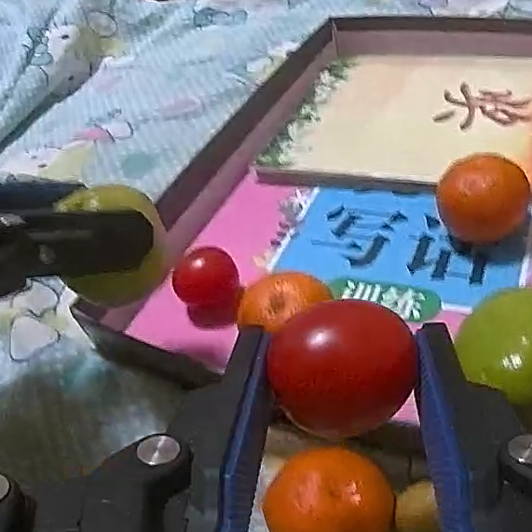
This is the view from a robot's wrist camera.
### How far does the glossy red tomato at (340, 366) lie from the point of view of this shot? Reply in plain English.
103 millimetres.

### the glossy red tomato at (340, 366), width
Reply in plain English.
About 29 millimetres across.

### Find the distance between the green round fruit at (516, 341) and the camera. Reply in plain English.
Roughly 167 millimetres from the viewpoint.

